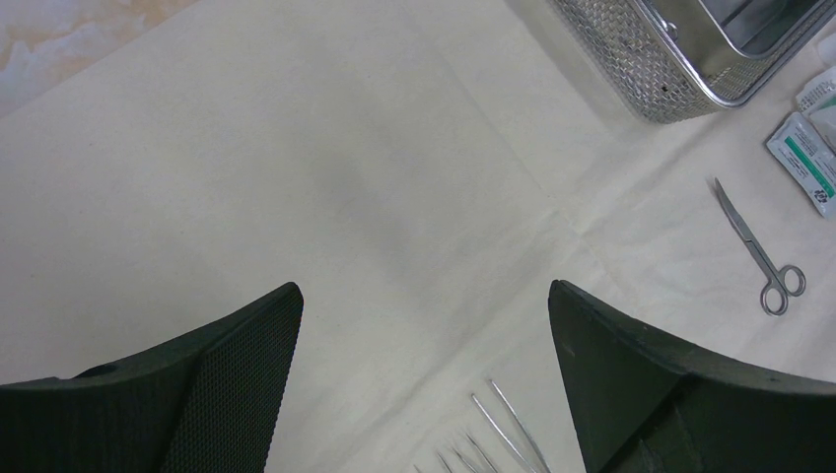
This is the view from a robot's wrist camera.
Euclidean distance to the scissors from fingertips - 38.3 centimetres
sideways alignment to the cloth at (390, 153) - left 2.5 centimetres
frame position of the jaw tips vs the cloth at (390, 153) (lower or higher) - lower
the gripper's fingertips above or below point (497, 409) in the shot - above
